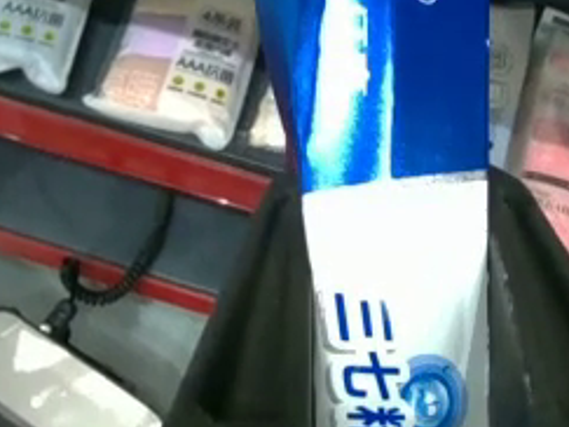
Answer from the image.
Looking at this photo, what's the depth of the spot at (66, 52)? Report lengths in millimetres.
686
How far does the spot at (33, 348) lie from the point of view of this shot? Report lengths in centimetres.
91.0
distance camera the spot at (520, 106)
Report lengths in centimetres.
67.6
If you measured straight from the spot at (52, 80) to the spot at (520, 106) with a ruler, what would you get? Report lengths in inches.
16.2
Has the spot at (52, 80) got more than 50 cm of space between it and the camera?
yes
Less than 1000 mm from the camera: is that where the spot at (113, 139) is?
yes
